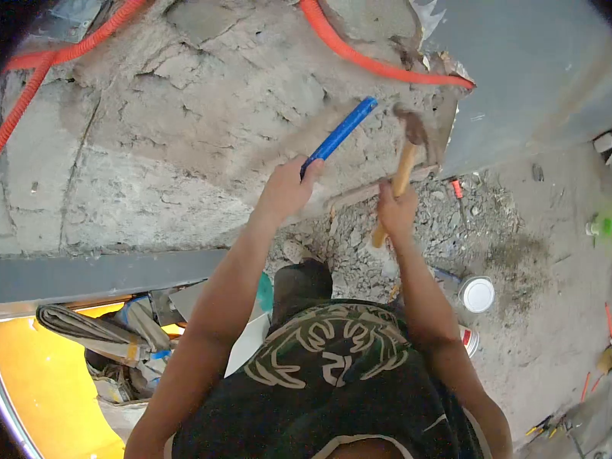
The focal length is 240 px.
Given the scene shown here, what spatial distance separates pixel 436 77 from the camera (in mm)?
347

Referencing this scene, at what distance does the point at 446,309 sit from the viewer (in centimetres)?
35.1

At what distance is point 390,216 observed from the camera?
409 mm

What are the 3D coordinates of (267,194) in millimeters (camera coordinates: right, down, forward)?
(-63, -58, 379)

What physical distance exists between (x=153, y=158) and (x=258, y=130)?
0.257 metres

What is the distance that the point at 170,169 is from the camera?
1.703 ft

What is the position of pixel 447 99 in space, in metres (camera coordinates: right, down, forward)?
(0.355, -0.347, 0.458)

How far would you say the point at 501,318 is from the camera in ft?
3.191

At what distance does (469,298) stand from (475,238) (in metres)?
0.363

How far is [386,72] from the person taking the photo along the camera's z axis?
0.333 metres

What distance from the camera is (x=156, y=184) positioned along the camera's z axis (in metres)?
0.555

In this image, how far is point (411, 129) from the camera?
31.9 centimetres

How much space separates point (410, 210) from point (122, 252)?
1209 millimetres

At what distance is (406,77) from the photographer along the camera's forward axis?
1.149 feet

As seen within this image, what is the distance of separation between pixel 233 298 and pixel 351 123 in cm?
34.1

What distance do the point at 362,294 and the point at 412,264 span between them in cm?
100.7

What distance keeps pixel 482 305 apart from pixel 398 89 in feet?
3.450

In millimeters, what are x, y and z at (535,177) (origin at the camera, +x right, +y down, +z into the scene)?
(1343, -345, 858)
